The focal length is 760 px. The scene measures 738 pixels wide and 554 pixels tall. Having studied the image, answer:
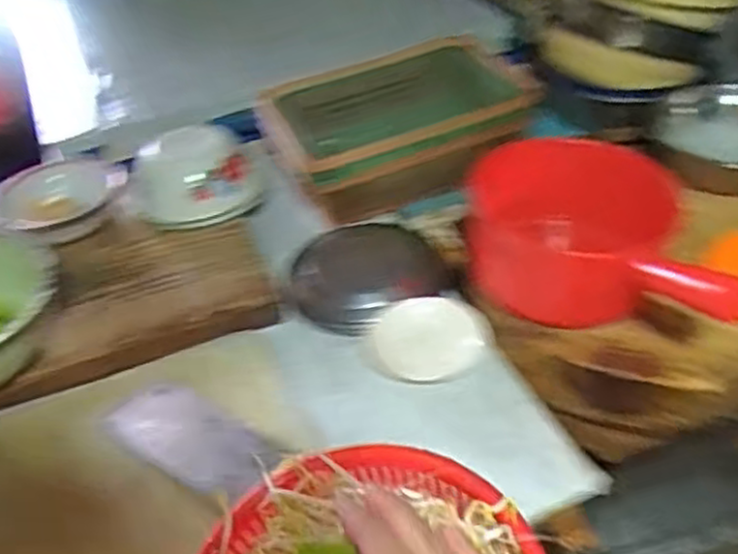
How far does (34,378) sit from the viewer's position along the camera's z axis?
770 mm

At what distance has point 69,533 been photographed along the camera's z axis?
0.62m

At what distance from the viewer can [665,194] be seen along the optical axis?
2.582ft

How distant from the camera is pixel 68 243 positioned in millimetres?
904

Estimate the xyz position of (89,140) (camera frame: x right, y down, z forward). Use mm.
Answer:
(-410, -200, 1110)

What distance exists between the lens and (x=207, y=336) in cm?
79.6

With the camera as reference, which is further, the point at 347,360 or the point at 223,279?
the point at 223,279

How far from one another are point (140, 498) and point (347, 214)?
431mm

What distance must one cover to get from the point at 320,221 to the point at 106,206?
27.0cm

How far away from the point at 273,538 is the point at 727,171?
69.0cm

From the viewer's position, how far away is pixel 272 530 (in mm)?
404

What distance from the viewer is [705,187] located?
87.4 centimetres

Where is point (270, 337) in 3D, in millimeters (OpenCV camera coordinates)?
(-103, 63, 794)

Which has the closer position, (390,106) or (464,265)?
(464,265)

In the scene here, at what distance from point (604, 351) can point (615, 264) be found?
0.310 feet

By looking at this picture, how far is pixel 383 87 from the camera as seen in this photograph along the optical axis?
3.496 ft

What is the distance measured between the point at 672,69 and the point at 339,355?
57.8 cm

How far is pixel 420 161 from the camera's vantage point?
881 millimetres

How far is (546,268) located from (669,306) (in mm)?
141

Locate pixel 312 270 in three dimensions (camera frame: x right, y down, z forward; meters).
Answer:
(-0.064, -0.007, 0.858)

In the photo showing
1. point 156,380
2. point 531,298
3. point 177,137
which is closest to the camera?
point 531,298

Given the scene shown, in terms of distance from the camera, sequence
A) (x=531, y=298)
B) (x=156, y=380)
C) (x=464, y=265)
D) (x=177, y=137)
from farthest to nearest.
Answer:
(x=177, y=137)
(x=464, y=265)
(x=156, y=380)
(x=531, y=298)

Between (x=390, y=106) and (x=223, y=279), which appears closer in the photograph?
(x=223, y=279)
